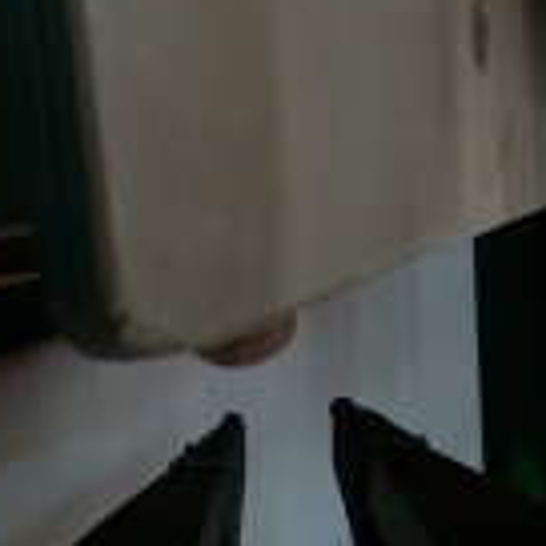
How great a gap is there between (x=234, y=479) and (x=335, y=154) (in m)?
0.074

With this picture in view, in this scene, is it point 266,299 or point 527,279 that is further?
point 527,279

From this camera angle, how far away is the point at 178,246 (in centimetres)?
4.7

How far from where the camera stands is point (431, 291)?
1.126 ft

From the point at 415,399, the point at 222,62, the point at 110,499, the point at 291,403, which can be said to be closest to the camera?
the point at 222,62

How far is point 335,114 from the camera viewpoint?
6.5 cm

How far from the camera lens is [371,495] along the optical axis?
0.113 meters

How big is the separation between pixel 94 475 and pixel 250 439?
67mm

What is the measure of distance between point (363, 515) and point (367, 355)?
0.168 m

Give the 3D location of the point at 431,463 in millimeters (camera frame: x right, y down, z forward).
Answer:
(27, 25, 106)

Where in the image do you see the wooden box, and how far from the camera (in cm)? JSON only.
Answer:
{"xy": [275, 62], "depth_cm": 5.7}

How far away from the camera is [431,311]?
34.3 cm

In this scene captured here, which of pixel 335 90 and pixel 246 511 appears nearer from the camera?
pixel 335 90

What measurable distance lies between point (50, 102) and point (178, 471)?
0.247 ft

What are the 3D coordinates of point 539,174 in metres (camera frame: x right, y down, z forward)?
(0.052, -0.014, 0.124)

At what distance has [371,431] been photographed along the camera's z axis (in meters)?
0.123

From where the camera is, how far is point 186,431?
0.648 feet

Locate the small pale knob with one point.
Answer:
[234, 339]

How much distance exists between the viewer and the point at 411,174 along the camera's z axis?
0.260 feet
